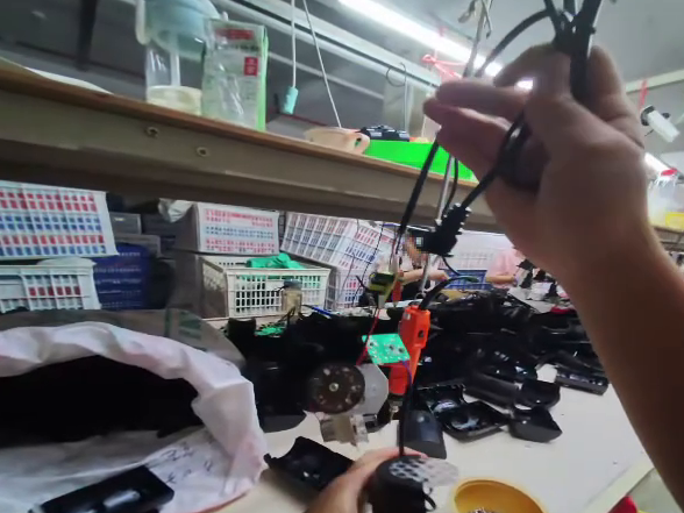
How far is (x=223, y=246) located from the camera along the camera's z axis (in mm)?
2699

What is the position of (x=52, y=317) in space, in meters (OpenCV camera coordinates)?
(-0.495, 0.142, 0.642)

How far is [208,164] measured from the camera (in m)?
0.383

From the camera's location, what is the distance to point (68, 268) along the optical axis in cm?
159.0

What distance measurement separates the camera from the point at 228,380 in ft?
1.410

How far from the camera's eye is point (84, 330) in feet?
1.265

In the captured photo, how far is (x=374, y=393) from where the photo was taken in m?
0.233

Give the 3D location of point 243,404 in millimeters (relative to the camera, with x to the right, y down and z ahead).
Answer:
(-127, 249, 434)

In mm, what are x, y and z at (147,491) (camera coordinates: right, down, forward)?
(-239, 377, 393)

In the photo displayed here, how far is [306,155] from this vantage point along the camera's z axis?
1.339 ft

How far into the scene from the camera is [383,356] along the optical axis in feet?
0.853

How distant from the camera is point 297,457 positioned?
1.557ft
